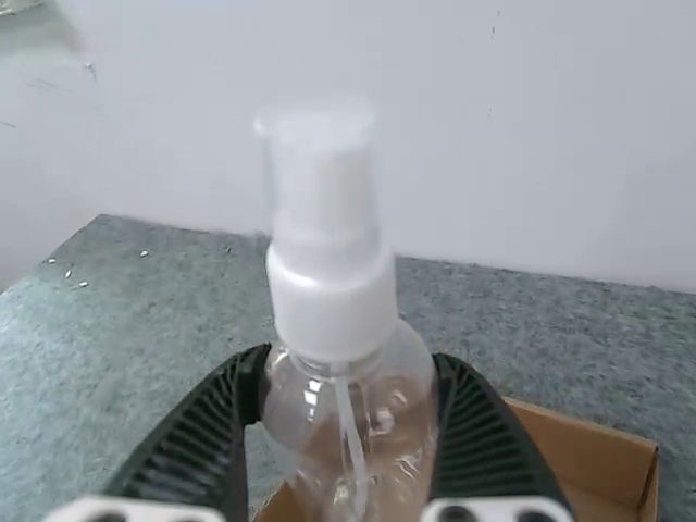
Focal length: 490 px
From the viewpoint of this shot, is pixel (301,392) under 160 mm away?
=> yes
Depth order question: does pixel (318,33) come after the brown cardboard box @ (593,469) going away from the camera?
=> yes
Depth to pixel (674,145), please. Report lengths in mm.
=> roughly 321 mm
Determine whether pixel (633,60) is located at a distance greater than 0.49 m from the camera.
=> no
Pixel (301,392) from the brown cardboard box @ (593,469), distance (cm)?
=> roughly 22.5 cm
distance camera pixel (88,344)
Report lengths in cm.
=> roughly 47.6 cm
